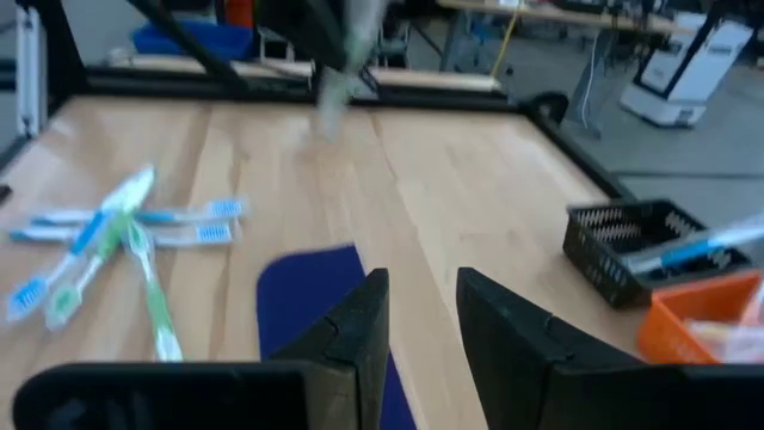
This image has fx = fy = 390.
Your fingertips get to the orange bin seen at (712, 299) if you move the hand 285 mm to the right, 135 mm down and 202 mm forward.
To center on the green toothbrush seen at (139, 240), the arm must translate left.
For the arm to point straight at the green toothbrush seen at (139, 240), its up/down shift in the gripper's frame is 87 mm down.
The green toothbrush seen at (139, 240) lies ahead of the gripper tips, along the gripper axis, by 224 mm.
